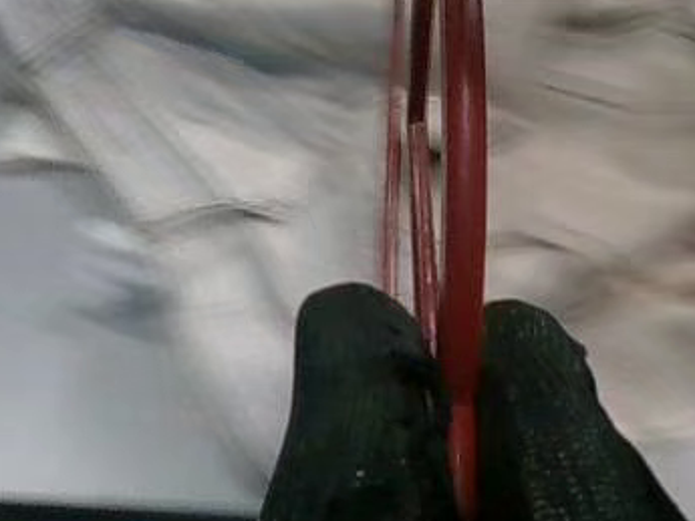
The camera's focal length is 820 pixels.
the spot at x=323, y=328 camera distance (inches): 3.1
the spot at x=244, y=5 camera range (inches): 13.7
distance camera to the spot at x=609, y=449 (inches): 2.6
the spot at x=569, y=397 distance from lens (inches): 2.8
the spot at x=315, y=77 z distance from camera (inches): 13.5
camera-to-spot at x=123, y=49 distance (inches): 14.8
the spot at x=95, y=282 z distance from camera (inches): 11.6
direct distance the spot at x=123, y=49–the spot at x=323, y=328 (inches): 13.1
